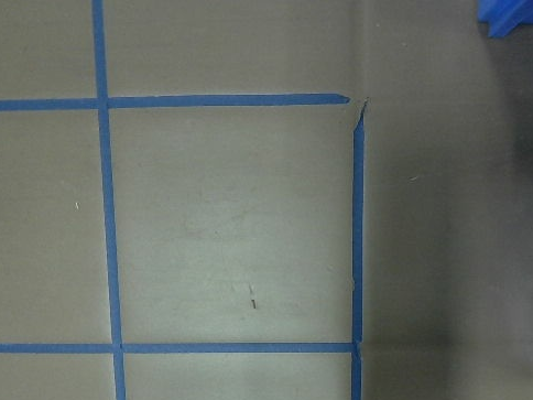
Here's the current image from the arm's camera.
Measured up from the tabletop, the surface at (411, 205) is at 0 millimeters.
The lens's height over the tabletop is 488 millimeters.
